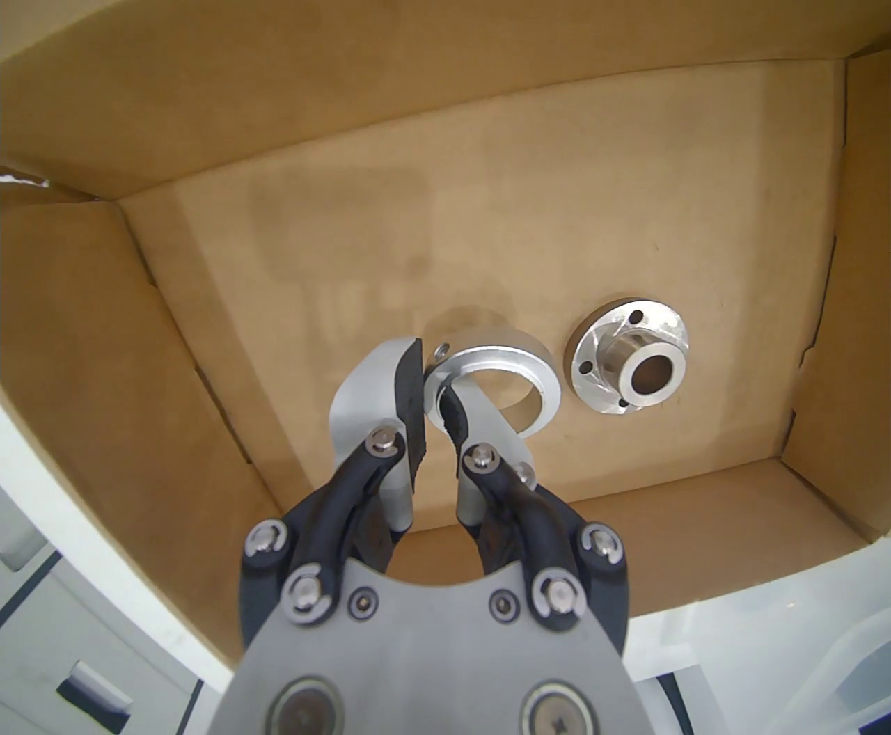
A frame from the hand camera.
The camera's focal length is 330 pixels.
object width the flanged hub at 598,362: 5.6 cm
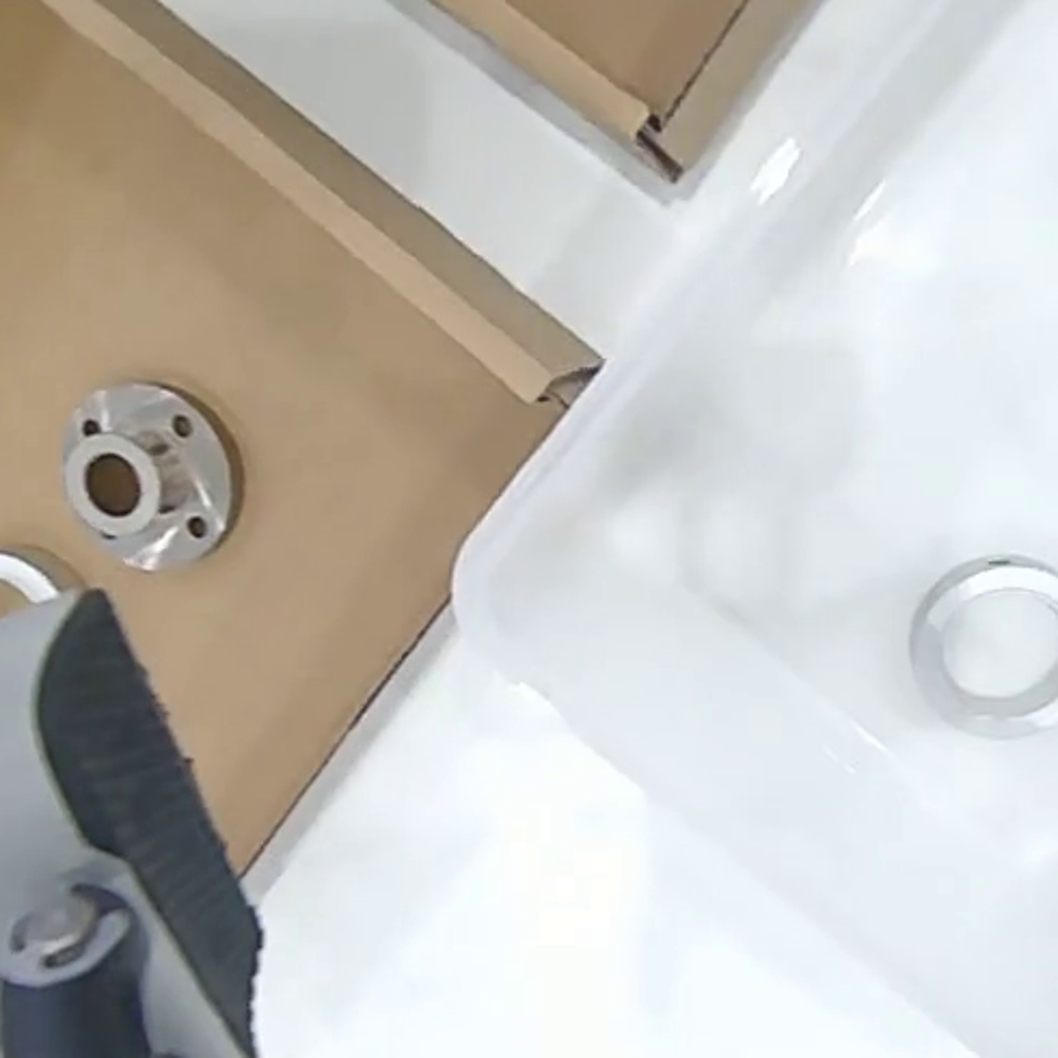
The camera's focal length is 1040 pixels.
object width the metal flange at 141,486: 4.9 cm
